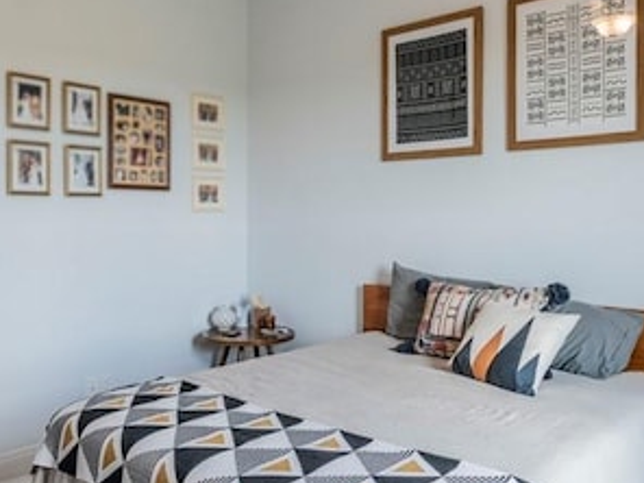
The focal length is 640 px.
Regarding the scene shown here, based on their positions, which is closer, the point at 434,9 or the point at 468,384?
the point at 468,384

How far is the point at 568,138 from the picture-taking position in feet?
9.85

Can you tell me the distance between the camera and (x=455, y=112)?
3351mm

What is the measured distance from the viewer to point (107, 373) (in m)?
3.49

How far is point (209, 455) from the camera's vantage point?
1612 mm

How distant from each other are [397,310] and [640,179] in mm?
1214

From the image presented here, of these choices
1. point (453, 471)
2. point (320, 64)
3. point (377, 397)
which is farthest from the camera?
point (320, 64)

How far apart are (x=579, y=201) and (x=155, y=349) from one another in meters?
2.40

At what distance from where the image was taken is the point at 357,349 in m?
3.00

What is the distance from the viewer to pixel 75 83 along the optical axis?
3335mm

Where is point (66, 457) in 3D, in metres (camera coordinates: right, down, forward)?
(-0.79, 0.67, 1.89)

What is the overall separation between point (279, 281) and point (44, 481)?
2302 mm

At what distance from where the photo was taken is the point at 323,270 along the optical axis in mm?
3920

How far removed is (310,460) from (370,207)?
7.44ft

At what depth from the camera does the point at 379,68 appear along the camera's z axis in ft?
12.0

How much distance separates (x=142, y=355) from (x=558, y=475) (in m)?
2.63

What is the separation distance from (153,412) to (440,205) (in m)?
2.02

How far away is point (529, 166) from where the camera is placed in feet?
10.3

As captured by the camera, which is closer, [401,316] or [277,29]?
[401,316]

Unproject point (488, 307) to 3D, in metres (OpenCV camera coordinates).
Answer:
(0.66, 0.27, 2.66)

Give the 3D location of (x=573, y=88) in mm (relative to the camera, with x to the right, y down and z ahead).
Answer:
(1086, -663, 2990)

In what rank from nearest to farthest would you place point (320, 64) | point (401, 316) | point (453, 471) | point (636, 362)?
point (453, 471), point (636, 362), point (401, 316), point (320, 64)

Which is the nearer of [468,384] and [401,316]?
[468,384]
